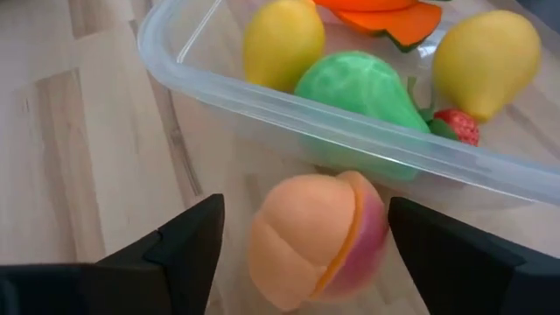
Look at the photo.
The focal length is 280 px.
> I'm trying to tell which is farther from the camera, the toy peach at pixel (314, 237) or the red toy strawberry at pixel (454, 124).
The red toy strawberry
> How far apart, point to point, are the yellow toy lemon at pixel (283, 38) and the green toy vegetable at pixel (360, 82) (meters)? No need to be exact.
0.05 m
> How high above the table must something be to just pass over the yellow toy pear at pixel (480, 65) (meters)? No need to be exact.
0.04 m
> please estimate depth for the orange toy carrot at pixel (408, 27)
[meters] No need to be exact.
0.17 m
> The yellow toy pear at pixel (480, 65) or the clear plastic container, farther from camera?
The clear plastic container
